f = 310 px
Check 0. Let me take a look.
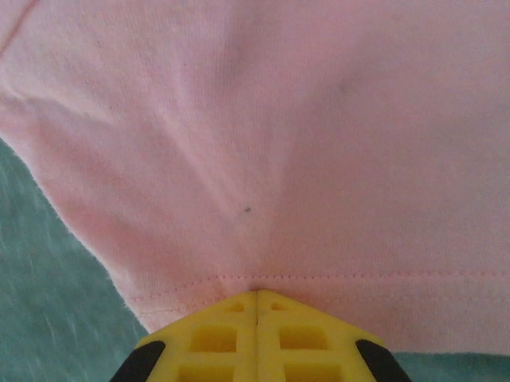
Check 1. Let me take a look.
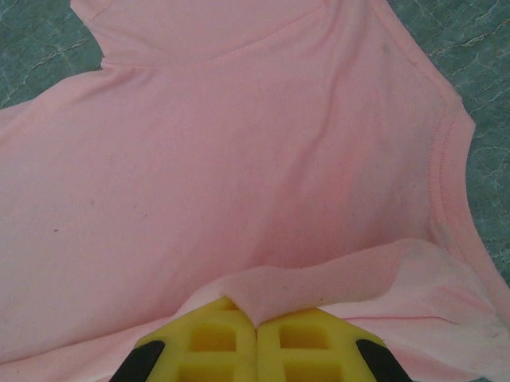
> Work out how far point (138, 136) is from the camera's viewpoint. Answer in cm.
26.7 cm.
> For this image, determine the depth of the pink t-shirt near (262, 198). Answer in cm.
24.2 cm.
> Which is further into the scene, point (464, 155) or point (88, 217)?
Point (88, 217).
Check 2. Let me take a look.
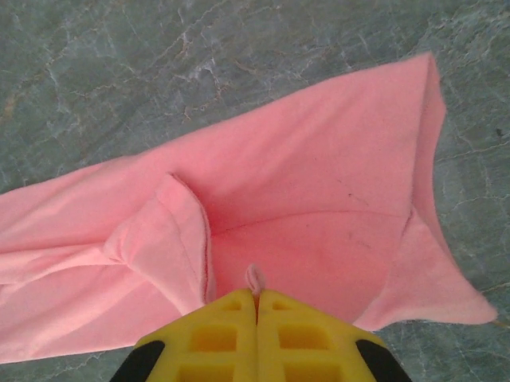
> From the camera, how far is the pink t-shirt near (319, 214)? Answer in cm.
22.0 cm.
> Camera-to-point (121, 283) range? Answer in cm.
26.6 cm.
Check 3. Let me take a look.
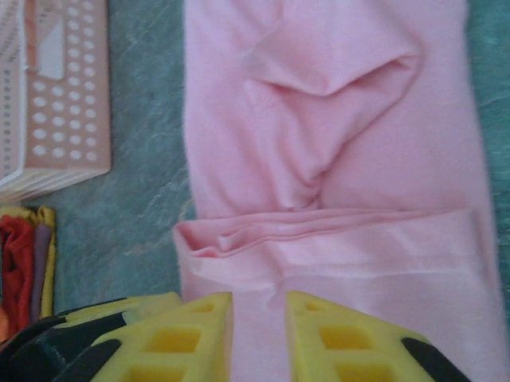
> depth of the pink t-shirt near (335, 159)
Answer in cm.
17.0 cm.
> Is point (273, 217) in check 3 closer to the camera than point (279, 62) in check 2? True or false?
True.
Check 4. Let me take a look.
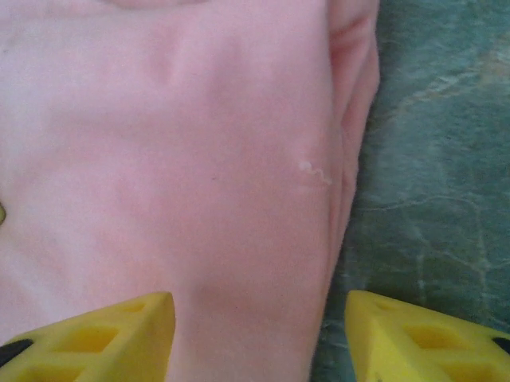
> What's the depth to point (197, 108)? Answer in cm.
9.6 cm.
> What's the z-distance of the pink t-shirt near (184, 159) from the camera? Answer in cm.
10.4 cm.
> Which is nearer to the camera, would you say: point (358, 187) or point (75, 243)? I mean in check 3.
Point (358, 187).
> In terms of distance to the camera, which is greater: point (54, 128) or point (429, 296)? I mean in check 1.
Point (54, 128).
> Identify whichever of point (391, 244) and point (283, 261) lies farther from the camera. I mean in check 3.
Point (283, 261).
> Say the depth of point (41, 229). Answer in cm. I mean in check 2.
28.1 cm.
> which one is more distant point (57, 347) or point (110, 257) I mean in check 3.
Point (110, 257).
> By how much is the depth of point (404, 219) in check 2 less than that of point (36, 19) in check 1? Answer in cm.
9.0 cm.
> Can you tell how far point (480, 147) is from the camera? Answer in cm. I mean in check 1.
20.7 cm.
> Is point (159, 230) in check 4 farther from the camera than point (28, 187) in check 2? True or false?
False.
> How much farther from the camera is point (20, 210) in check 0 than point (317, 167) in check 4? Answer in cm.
2.5 cm.
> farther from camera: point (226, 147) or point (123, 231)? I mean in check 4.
Point (123, 231).
